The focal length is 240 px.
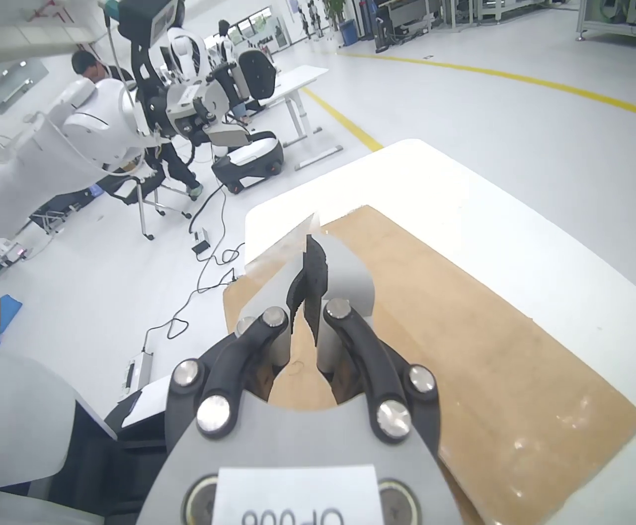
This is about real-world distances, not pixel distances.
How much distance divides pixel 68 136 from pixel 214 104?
0.200 metres

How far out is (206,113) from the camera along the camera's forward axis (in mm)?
245

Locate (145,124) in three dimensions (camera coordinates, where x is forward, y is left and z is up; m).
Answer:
(0.277, 0.200, 0.152)

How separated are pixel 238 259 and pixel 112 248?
1.776 meters

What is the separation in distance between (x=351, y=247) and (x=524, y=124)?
2044 mm

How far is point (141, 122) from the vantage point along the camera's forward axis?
27.6cm

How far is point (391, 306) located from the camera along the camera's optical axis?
0.213 metres

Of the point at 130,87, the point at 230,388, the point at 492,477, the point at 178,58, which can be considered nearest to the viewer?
the point at 230,388

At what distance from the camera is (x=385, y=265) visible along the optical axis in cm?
24.8

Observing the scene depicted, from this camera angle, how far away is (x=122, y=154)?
0.316 m

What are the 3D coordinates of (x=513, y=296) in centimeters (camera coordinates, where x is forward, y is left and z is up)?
(32.3, -29.1, -6.5)

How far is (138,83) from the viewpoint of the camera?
259mm

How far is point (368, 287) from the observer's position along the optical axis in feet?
0.310

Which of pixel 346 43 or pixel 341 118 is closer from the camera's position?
pixel 341 118

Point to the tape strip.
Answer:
(290,243)

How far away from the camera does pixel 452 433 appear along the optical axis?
137 millimetres

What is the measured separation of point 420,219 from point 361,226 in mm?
245

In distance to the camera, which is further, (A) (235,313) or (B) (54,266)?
(B) (54,266)
